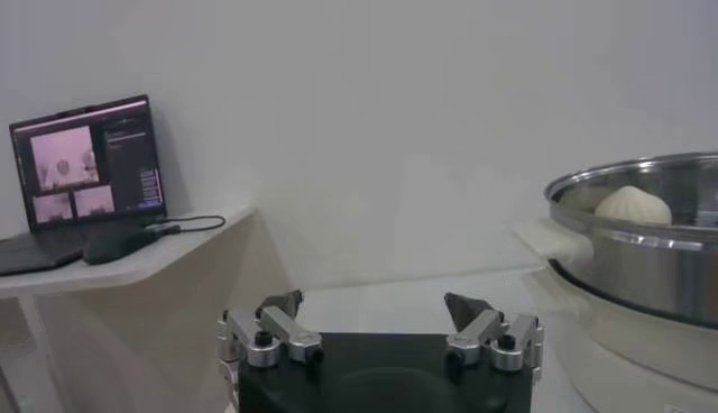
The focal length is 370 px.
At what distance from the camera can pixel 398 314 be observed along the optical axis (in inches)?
24.81

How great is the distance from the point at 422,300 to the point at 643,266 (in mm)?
420

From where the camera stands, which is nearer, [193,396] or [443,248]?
[443,248]

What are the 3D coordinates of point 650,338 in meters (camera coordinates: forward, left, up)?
(0.288, -0.228, -0.103)

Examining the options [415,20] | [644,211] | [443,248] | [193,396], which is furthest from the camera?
[193,396]

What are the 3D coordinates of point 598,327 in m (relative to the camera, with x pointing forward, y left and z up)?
(0.330, -0.215, -0.107)

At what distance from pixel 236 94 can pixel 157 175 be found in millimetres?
234

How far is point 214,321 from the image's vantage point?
0.86m

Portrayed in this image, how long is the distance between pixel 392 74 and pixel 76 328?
99.1cm

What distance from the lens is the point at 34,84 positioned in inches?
32.44

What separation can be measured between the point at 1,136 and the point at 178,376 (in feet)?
2.32

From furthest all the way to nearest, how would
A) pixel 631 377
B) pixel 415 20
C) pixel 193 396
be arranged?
pixel 193 396, pixel 415 20, pixel 631 377

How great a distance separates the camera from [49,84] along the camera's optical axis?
0.82m

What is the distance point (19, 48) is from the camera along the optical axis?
813 millimetres

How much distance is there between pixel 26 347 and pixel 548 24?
53.83 inches

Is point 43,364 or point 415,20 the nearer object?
point 415,20

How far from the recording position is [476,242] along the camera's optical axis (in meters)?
0.72

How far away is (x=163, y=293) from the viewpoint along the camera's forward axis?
868 mm

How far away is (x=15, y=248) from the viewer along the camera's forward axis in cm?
69.5

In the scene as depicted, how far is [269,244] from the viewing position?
31.42 inches

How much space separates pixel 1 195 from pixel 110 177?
14.10 inches

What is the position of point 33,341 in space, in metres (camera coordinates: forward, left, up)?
(0.926, 0.830, -0.338)

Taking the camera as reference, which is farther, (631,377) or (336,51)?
(336,51)
